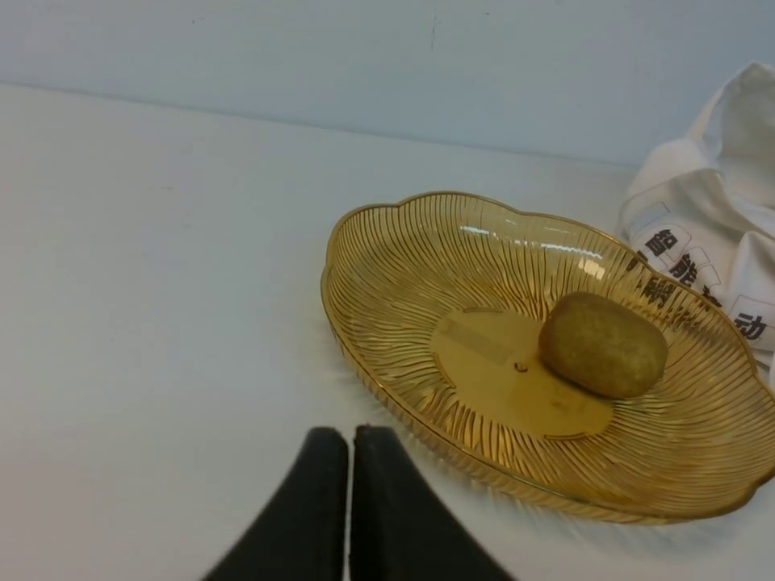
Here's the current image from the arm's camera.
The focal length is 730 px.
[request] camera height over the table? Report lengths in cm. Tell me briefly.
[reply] It's 24.7 cm up.
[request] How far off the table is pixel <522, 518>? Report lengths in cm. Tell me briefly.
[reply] Its height is 0.0 cm.
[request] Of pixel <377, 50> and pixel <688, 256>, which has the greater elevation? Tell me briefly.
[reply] It's pixel <377, 50>.
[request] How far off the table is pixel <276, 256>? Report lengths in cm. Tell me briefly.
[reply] It's 0.0 cm up.
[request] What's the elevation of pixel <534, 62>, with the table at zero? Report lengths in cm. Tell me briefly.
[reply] Its height is 8.6 cm.
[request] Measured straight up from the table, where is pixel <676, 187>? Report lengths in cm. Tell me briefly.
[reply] Its height is 8.3 cm.
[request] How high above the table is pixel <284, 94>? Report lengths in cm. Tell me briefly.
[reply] It's 2.1 cm up.
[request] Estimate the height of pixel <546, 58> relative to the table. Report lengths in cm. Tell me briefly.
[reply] Its height is 9.1 cm.
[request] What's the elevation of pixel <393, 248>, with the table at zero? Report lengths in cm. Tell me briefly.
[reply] It's 2.4 cm up.
